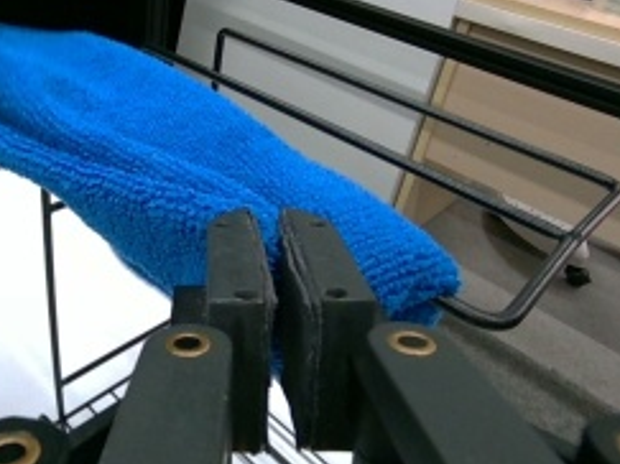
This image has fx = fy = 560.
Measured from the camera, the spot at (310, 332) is 0.08 metres away.
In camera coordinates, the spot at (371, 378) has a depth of 0.07 metres.
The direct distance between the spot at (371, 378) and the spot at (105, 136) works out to 0.10 metres.
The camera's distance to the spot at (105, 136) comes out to 0.14 metres.
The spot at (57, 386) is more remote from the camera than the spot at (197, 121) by 0.16 metres.
